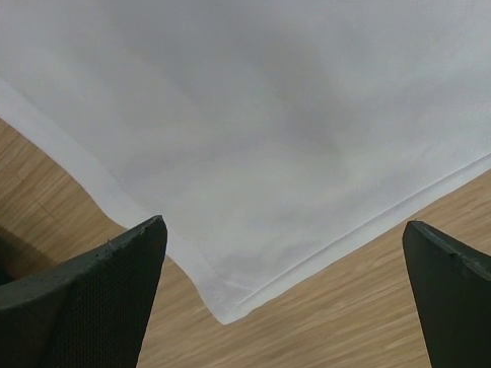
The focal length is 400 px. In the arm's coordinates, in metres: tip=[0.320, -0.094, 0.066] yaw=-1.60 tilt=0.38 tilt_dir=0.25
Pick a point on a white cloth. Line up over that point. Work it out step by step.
White cloth: pixel (277, 92)
Going straight down, the gripper lands at: (301, 161)
Gap right in the image ≈ -0.012 m
Gap up in the image ≈ 0.035 m
Image right, in the arm's axes = (cos(yaw), sin(yaw)) = (cos(-1.60), sin(-1.60)) = (-0.029, -1.000)
Image up, in the arm's axes = (-sin(yaw), cos(yaw)) = (1.000, -0.029)
Move = gap right × image right + gap up × image up = -0.012 × (-0.029, -1.000) + 0.035 × (1.000, -0.029) = (0.035, 0.011) m
New position = tip + move = (0.320, -0.094) + (0.035, 0.011) = (0.355, -0.083) m
Distance to move = √(0.035² + 0.011²) = 0.037 m
Lined up before moving (within 0.02 m)? 0.037 ≥ 0.02, so no
